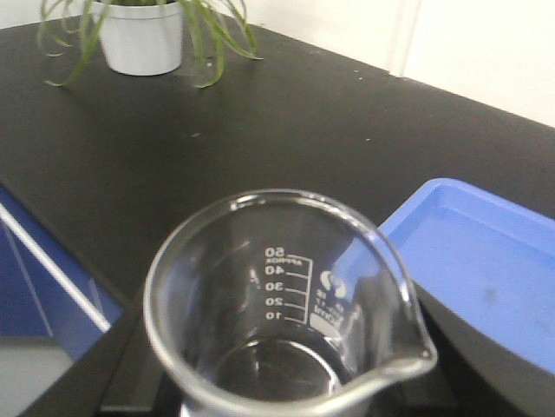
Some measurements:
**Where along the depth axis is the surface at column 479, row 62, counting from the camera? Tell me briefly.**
In this image, the depth of the surface at column 479, row 62 is roughly 0.818 metres.

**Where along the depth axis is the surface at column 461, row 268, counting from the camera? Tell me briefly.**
In this image, the depth of the surface at column 461, row 268 is roughly 0.476 metres.

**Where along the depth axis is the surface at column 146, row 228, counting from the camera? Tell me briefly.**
In this image, the depth of the surface at column 146, row 228 is roughly 0.494 metres.

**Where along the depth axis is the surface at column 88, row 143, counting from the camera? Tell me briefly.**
In this image, the depth of the surface at column 88, row 143 is roughly 0.635 metres.

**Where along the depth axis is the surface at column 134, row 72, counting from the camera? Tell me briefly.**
In this image, the depth of the surface at column 134, row 72 is roughly 0.829 metres.

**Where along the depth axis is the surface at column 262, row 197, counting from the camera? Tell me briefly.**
In this image, the depth of the surface at column 262, row 197 is roughly 0.118 metres.

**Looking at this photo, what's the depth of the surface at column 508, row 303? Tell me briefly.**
The camera sees the surface at column 508, row 303 at a depth of 0.441 metres.

